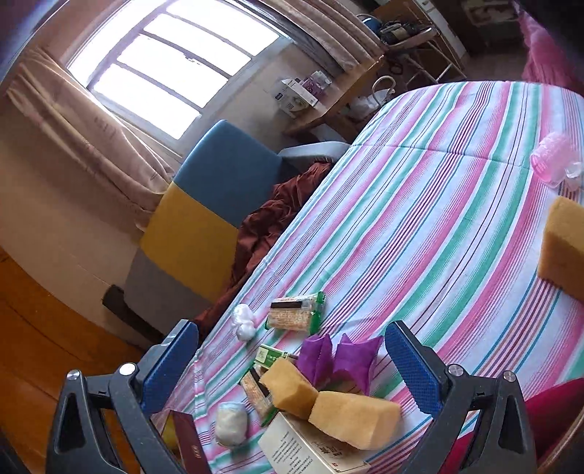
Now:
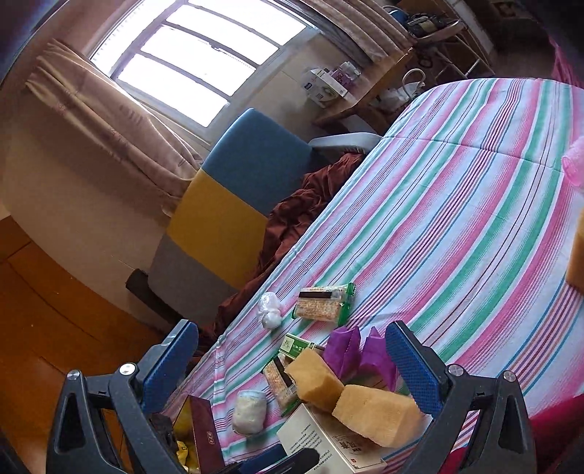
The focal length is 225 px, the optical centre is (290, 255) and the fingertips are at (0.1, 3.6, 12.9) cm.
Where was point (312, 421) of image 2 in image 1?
[290, 429]
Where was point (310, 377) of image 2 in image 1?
[285, 386]
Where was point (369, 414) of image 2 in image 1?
[346, 418]
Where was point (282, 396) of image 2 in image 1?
[260, 406]
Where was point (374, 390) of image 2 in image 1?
[349, 395]
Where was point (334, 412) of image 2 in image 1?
[311, 419]
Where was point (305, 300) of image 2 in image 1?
[277, 310]
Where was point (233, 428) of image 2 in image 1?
[217, 440]
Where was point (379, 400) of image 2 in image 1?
[354, 404]
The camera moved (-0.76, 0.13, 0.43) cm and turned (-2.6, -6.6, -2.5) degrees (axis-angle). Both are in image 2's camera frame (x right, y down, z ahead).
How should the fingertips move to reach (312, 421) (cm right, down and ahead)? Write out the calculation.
In image 1: (290, 429)
Lens distortion: too large to triangulate
Depth ≈ 16.0 cm
Right of the camera ≈ 1.9 cm
Down from the camera ≈ 14.9 cm
Offset = (right, down, depth) − fingertips = (1.9, 14.9, 16.0) − (0.1, 3.6, 12.9) = (1.8, 11.3, 3.1) cm
Is that point where the fingertips would close? no
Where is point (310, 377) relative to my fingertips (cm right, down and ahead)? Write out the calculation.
In image 1: (285, 386)
Lens distortion: too large to triangulate
Depth ≈ 17.7 cm
Right of the camera ≈ 1.8 cm
Down from the camera ≈ 10.8 cm
Offset = (right, down, depth) − fingertips = (1.8, 10.8, 17.7) − (0.1, 3.6, 12.9) = (1.7, 7.2, 4.8) cm
Is that point where the fingertips would close? no
